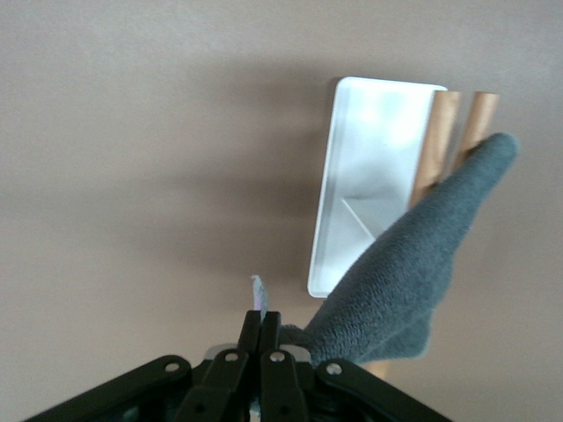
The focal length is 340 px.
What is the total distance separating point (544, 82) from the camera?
33.3 cm

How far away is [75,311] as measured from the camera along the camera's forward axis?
0.384 m

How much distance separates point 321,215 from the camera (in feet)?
1.201

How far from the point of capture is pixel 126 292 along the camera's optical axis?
38.1cm

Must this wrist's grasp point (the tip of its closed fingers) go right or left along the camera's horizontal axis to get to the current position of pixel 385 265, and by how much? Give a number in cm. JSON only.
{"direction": "right", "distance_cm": 6.7}

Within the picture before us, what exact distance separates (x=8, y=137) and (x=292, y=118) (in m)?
0.257

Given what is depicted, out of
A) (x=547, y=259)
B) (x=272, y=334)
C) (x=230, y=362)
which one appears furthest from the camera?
(x=547, y=259)

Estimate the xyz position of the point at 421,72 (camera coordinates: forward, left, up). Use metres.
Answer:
(0.318, -0.129, 0.134)

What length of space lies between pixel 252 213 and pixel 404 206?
163 mm

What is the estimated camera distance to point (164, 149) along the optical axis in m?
0.323

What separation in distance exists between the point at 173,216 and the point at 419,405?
0.991 ft

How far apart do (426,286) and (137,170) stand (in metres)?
0.273

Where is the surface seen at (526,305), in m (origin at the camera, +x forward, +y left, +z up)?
(0.451, -0.323, -0.121)

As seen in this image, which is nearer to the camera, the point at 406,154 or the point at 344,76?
the point at 344,76

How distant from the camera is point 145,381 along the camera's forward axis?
4.07 inches

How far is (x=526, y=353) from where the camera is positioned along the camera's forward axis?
48.9 centimetres

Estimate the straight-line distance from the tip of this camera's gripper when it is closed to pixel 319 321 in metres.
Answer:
0.031

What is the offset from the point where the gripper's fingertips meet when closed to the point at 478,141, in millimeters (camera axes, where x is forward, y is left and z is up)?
(76, -148, 115)

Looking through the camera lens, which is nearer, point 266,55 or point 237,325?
point 266,55

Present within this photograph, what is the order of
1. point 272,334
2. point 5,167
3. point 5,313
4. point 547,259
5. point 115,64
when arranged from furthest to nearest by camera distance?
point 547,259 > point 5,313 > point 5,167 > point 115,64 > point 272,334

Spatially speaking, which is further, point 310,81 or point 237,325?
point 237,325

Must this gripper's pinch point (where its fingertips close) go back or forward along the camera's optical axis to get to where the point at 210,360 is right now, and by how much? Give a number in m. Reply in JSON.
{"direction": "back", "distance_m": 0.038}

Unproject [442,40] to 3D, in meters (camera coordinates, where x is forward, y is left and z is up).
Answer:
(0.308, -0.145, 0.160)

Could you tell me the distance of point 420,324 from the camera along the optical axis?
0.243m

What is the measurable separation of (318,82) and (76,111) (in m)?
0.219

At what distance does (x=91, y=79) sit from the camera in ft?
0.959

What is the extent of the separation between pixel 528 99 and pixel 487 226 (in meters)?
0.141
